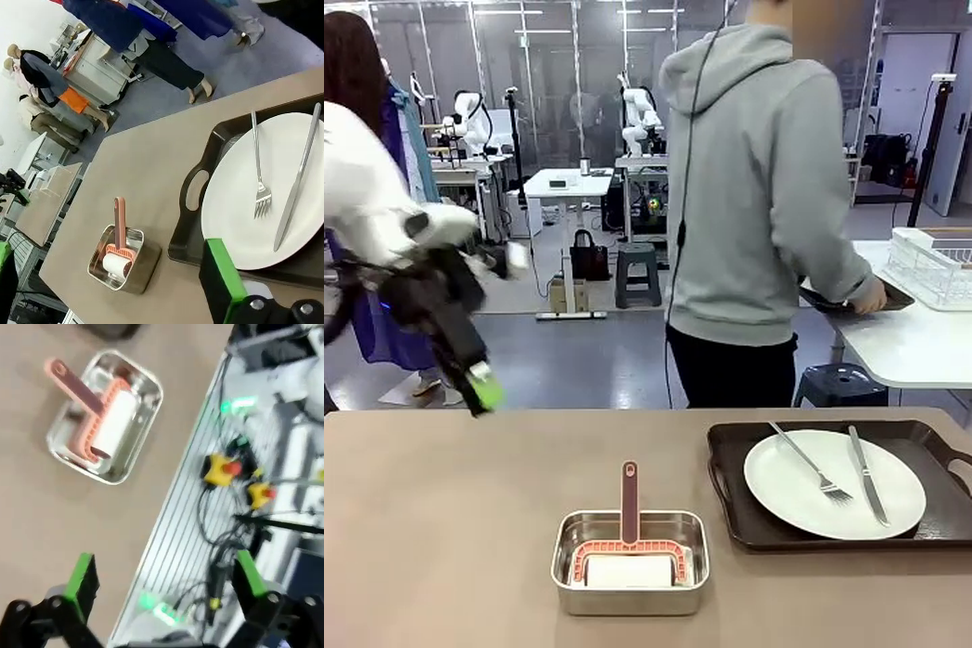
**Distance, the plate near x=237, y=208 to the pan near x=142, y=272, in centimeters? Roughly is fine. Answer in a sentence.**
The straight-line distance between the plate near x=237, y=208 and the pan near x=142, y=272 is 22 centimetres.

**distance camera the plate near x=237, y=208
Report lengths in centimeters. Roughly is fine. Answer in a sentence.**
Relative to the camera, the plate near x=237, y=208 sits at a depth of 53 centimetres.

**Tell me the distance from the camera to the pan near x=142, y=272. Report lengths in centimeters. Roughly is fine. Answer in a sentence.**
From the look of it, the pan near x=142, y=272 is 61 centimetres from the camera.

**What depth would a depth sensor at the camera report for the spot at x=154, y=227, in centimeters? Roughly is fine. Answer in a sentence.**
The camera's distance to the spot at x=154, y=227 comes out to 72 centimetres.

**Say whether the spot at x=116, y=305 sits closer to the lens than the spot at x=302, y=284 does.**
no

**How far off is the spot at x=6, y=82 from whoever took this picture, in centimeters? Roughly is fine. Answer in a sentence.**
Along the camera's viewing axis, the spot at x=6, y=82 is 457 centimetres out.

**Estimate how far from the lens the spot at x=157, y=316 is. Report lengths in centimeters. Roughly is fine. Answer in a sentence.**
The camera is separated from the spot at x=157, y=316 by 55 centimetres.

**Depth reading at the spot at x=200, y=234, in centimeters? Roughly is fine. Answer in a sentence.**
The spot at x=200, y=234 has a depth from the camera of 59 centimetres.

